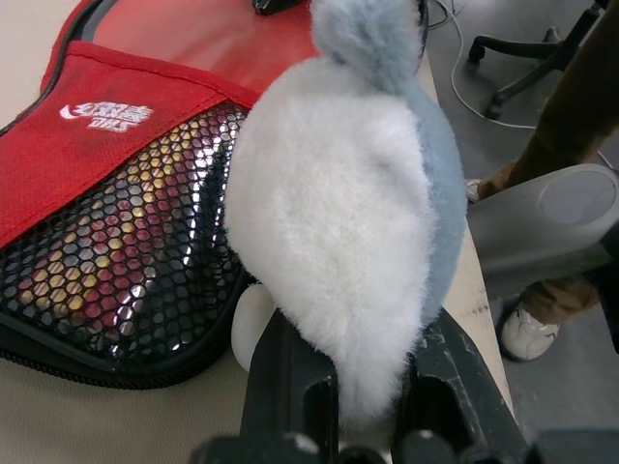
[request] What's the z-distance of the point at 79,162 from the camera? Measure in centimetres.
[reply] Roughly 13.0 centimetres.
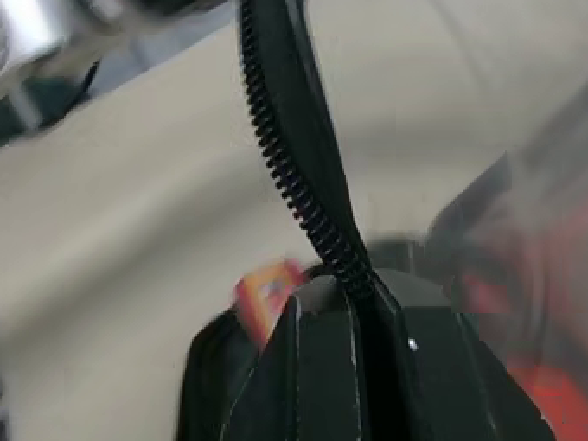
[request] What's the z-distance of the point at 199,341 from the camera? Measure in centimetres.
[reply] Roughly 30.0 centimetres.
